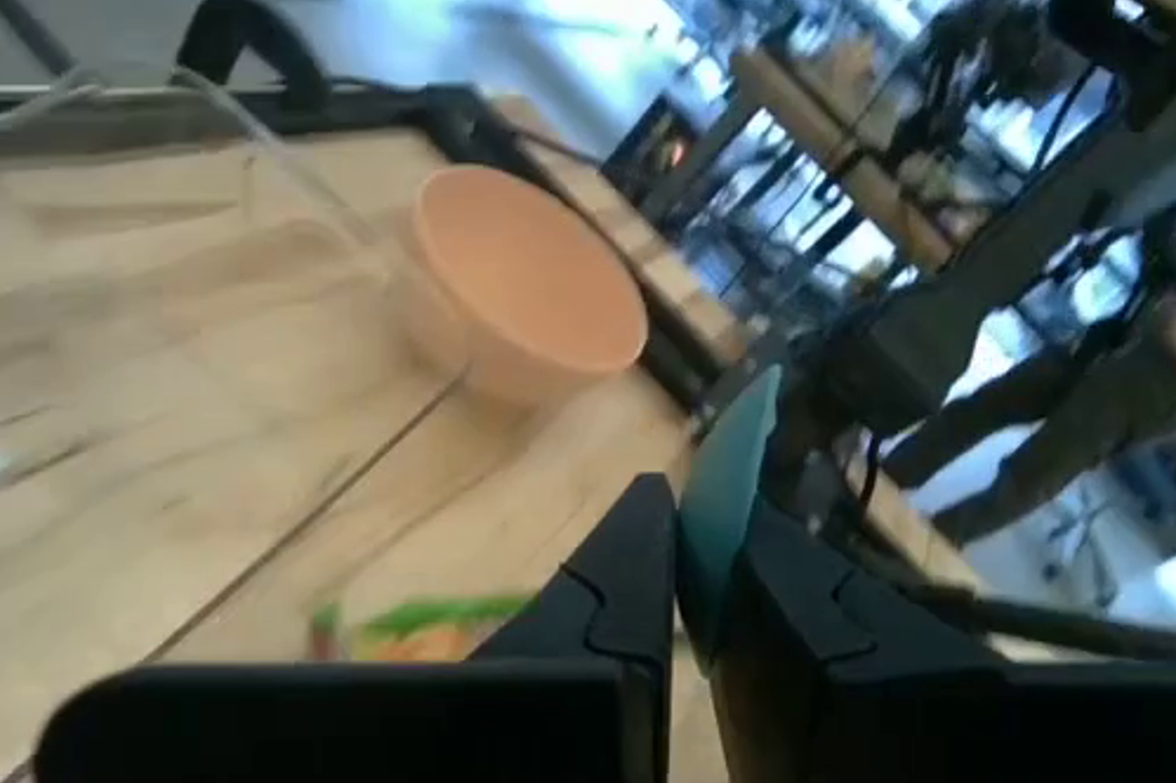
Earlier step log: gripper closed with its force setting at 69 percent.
Operator: With the gripper opened to 0.21 m, will the peach bowl near x=526, y=293 fit between the fingers? Answer yes or no.
Robot: Yes.
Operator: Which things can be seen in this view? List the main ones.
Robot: Black gripper, teal object, orange-pink bowl, wooden table, green and orange item
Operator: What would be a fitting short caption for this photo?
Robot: Robot gripper at work over a wooden table
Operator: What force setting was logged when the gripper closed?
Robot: 69 percent
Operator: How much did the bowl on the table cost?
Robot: The photo doesn't show what the bowl cost, so I can't tell.
Operator: Camera distance of the peach bowl near x=526, y=293? A rough figure will do.
Robot: The estimated depth of the peach bowl near x=526, y=293 from the camera is 0.48 m.
